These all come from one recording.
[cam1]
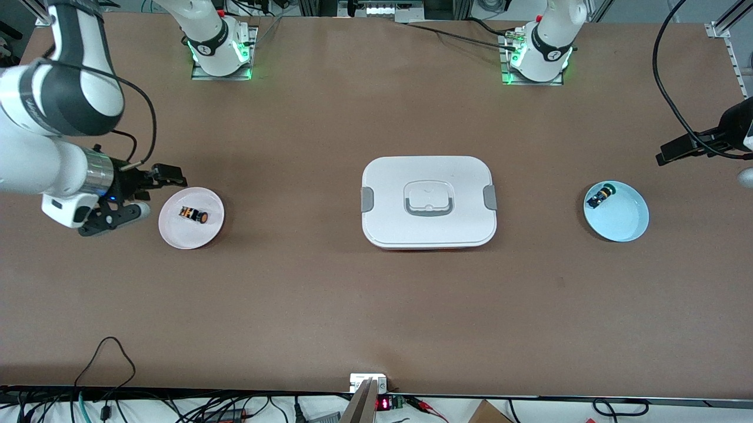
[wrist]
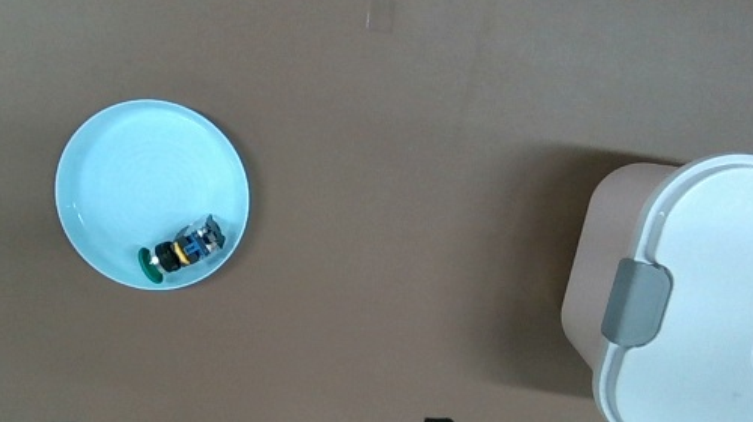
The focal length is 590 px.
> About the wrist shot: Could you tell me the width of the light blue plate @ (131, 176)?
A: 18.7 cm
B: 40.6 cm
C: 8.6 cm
A
